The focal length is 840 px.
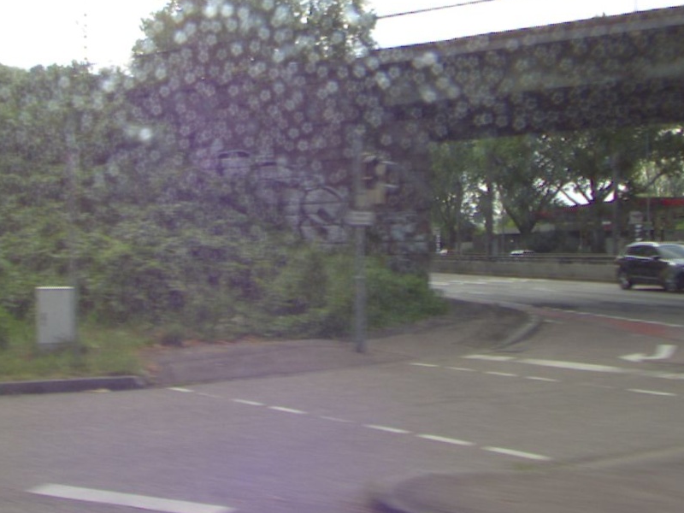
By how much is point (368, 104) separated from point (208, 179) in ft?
16.6

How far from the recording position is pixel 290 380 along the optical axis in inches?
453

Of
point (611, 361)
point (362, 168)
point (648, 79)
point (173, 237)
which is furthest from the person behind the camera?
point (362, 168)

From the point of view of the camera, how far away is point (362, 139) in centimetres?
2314

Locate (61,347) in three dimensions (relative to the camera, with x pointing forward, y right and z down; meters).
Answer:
(13.05, -4.54, 1.42)

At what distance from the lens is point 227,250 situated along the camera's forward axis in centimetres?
1905

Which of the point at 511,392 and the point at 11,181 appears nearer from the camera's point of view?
the point at 511,392

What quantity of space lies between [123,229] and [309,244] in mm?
6625

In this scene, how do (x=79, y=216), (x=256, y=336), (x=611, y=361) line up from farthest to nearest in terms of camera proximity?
(x=79, y=216) > (x=256, y=336) > (x=611, y=361)

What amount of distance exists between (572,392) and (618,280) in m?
22.1

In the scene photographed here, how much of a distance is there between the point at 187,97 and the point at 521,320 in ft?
37.3

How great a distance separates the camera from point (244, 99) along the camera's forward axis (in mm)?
24060

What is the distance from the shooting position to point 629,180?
75.6 metres

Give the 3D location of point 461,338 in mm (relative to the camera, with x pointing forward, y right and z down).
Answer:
(16225, 2177, 1468)

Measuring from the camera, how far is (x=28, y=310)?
12.8 meters

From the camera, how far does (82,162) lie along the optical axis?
21552 millimetres

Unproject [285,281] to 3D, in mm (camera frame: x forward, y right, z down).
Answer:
(17379, -1186, 505)

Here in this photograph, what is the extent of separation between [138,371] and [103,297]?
14.5 ft

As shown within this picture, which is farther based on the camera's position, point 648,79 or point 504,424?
point 648,79

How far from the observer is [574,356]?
45.0 feet

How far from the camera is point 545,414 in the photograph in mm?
8922

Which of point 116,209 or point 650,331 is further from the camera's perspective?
point 116,209

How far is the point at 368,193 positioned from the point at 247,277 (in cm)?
565
